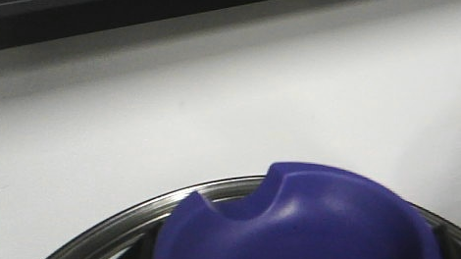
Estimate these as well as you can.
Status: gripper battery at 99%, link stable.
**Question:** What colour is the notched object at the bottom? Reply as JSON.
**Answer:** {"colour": "dark blue"}

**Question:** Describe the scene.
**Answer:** A glossy, rounded object with a notch in its edge fills the bottom of the view, in front of a curved, shiny metallic rim. Behind them is a plain pale surface, with a dark strip along the top left.

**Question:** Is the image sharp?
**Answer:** No, somewhat soft and grainy

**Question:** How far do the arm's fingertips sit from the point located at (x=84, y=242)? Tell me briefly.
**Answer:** Approximately 0.084 m.

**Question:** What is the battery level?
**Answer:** 99%

